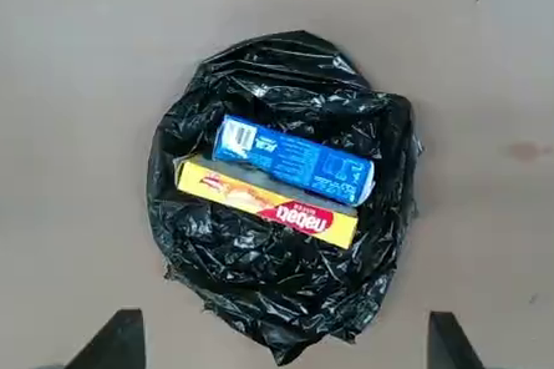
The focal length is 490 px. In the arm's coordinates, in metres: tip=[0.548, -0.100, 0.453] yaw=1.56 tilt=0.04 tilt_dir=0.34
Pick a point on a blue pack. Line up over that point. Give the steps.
Blue pack: pixel (339, 175)
Where the gripper would land: (308, 149)
Gap right in the image ≈ 0.035 m
Gap up in the image ≈ -0.030 m
Image right, in the arm's axes = (cos(yaw), sin(yaw)) = (cos(1.56), sin(1.56)) = (0.011, 1.000)
Image up, in the arm's axes = (-sin(yaw), cos(yaw)) = (-1.000, 0.011)
Move = gap right * image right + gap up * image up = 0.035 * (0.011, 1.000) + (-0.030) * (-1.000, 0.011) = (0.030, 0.035) m
Target = tip + move = (0.548, -0.100) + (0.030, 0.035) = (0.578, -0.065) m
Length of the move = sqrt(0.030^2 + 0.035^2) = 0.046 m
Lined up already (within 0.02 m)? 0.046 >= 0.02, so no
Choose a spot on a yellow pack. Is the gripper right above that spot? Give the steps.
Yellow pack: pixel (217, 181)
Where the gripper would land: (308, 149)
Gap right in the image ≈ -0.097 m
Gap up in the image ≈ -0.030 m
Image right, in the arm's axes = (cos(yaw), sin(yaw)) = (cos(1.56), sin(1.56)) = (0.011, 1.000)
Image up, in the arm's axes = (-sin(yaw), cos(yaw)) = (-1.000, 0.011)
Move = gap right * image right + gap up * image up = -0.097 * (0.011, 1.000) + (-0.030) * (-1.000, 0.011) = (0.029, -0.097) m
Target = tip + move = (0.548, -0.100) + (0.029, -0.097) = (0.577, -0.197) m
Length of the move = sqrt(0.029^2 + (-0.097)^2) = 0.101 m
Lined up (within 0.02 m)? 0.101 >= 0.02, so no
